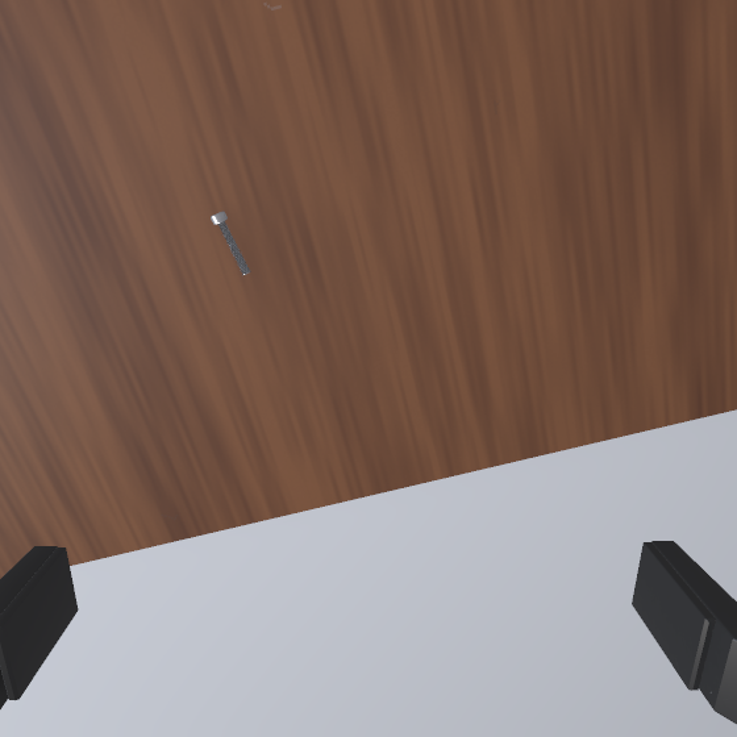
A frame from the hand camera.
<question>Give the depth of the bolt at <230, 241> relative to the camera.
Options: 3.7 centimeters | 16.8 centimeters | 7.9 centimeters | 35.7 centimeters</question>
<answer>16.8 centimeters</answer>
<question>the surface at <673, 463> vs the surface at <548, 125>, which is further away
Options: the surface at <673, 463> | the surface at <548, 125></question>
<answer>the surface at <673, 463></answer>
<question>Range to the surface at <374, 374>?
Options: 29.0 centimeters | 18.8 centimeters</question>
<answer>18.8 centimeters</answer>
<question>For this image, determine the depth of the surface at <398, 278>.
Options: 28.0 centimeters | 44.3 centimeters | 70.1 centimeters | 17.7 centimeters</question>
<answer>17.7 centimeters</answer>
